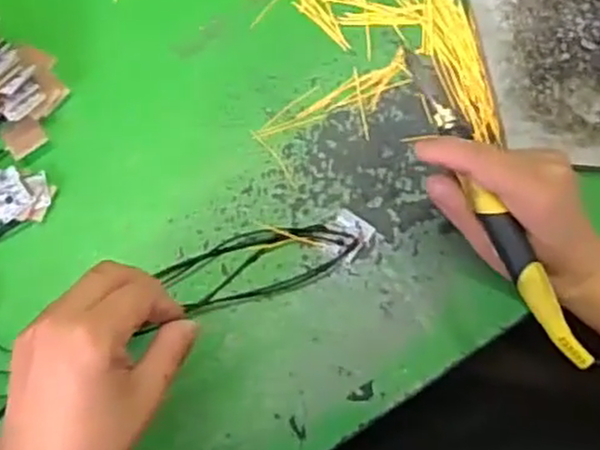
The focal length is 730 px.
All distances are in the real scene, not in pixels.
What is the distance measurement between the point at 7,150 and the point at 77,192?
0.186ft

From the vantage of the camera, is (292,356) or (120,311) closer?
(120,311)

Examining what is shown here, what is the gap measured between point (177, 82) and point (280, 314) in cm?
17.6

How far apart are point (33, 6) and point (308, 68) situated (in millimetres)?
204

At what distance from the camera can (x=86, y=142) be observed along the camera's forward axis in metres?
0.492

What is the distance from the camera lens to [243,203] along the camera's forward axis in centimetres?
48.3

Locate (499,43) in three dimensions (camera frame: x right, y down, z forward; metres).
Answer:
(0.136, -0.125, 0.493)

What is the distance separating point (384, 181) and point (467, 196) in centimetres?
7.9

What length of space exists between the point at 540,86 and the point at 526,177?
0.114m

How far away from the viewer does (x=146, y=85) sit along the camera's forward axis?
19.71 inches

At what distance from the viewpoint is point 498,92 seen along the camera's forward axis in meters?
0.490

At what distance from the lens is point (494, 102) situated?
490mm

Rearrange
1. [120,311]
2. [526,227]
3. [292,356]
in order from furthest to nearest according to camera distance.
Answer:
1. [292,356]
2. [526,227]
3. [120,311]

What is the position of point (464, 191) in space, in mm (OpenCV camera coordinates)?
(95, -19, 420)

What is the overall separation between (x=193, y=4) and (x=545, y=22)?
0.807ft

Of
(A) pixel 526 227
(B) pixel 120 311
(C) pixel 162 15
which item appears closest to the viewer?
(B) pixel 120 311

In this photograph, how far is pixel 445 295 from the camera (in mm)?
472

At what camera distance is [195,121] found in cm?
49.4

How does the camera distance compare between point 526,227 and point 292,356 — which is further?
point 292,356

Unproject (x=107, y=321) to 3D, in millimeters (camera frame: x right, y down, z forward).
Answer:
(-95, 47, 358)

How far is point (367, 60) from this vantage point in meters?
0.501

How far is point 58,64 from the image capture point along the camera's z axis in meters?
0.504
